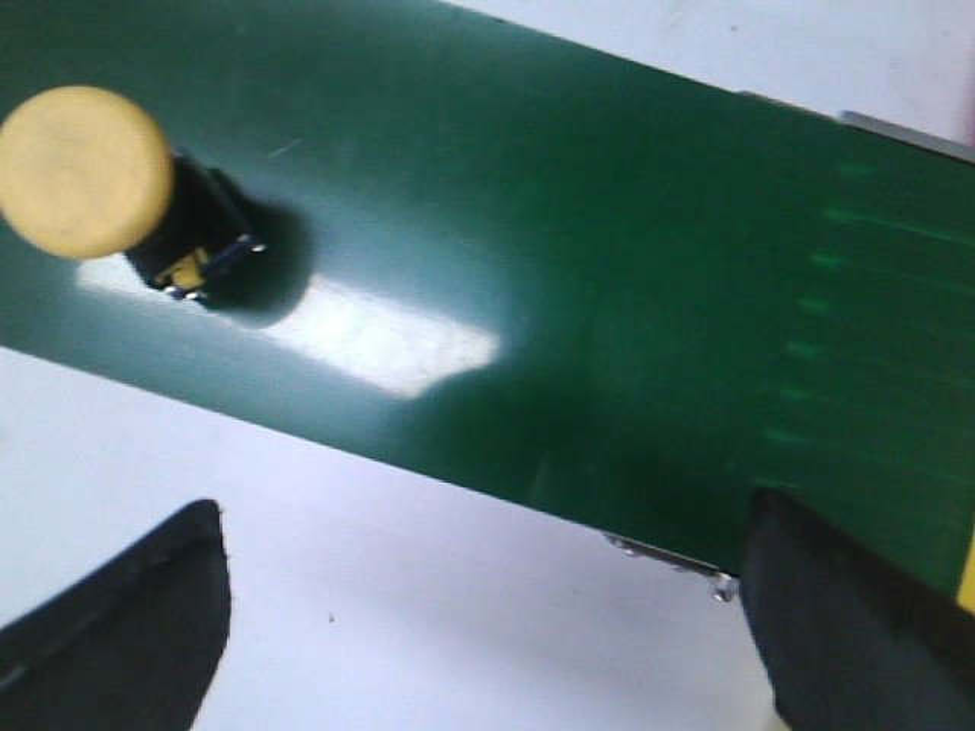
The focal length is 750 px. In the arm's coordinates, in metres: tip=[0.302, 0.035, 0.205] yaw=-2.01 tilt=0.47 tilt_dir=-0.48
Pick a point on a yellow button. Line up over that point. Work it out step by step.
Yellow button: pixel (86, 163)
Where the gripper would land: (492, 493)
Error right in the picture ≈ -0.087 m
Error up in the picture ≈ 0.079 m
Picture right, in the arm's axes = (cos(yaw), sin(yaw)) = (cos(-2.01), sin(-2.01)) = (-0.425, -0.905)
Picture up, in the arm's axes = (-sin(yaw), cos(yaw)) = (0.905, -0.425)
Move = error right × picture right + error up × picture up = -0.087 × (-0.425, -0.905) + 0.079 × (0.905, -0.425) = (0.108, 0.045) m
New position = tip + move = (0.302, 0.035) + (0.108, 0.045) = (0.410, 0.080) m
Distance to move = √(0.108² + 0.045²) = 0.117 m
Lined up to begin with (within 0.02 m)? 0.117 ≥ 0.02, so no
